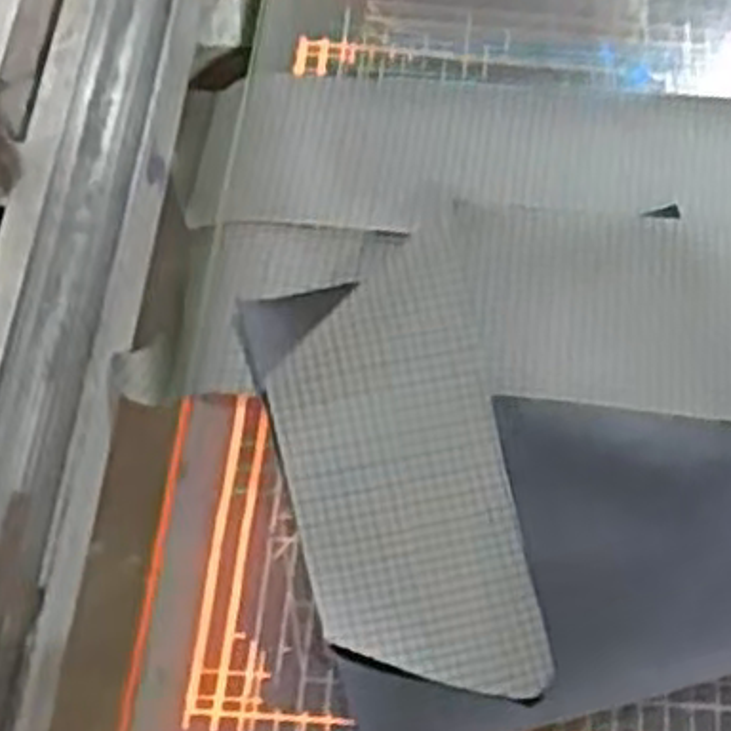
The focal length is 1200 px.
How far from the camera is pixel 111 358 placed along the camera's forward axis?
52.2 centimetres

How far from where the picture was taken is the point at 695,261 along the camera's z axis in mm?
507

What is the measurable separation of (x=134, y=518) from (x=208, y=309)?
92 millimetres

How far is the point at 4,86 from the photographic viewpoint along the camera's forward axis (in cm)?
56.4

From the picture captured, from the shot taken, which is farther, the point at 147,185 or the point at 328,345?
the point at 147,185

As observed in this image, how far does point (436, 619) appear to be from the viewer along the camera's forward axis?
0.448 m

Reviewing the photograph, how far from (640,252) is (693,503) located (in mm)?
114

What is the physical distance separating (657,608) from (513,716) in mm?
70

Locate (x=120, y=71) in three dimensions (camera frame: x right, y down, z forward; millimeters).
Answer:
(-109, -132, 566)

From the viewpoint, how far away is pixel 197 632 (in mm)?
454

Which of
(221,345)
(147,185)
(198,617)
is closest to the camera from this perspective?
(198,617)

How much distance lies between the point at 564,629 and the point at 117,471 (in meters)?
0.194

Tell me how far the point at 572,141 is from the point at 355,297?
127mm

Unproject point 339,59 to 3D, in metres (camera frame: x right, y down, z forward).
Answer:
(-0.011, -0.139, 0.560)

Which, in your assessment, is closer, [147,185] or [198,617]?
[198,617]

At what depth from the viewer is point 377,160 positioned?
535 millimetres

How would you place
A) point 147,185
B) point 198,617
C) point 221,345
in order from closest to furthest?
point 198,617
point 221,345
point 147,185

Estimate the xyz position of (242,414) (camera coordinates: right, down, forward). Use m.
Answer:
(-0.049, 0.020, 0.489)

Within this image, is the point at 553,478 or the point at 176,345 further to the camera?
the point at 176,345

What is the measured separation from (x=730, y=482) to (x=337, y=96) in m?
0.246

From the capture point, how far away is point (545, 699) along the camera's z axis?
1.415ft

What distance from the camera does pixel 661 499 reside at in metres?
0.465

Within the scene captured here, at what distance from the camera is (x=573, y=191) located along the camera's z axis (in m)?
0.522
